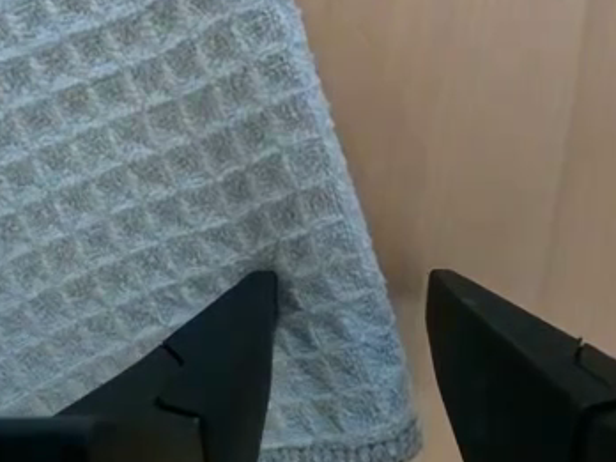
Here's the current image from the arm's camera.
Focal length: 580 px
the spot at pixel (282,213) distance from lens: 101 mm
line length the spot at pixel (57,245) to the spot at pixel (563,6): 98 mm
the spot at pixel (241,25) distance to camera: 91 mm
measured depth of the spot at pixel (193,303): 108 mm
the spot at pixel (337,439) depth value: 115 mm
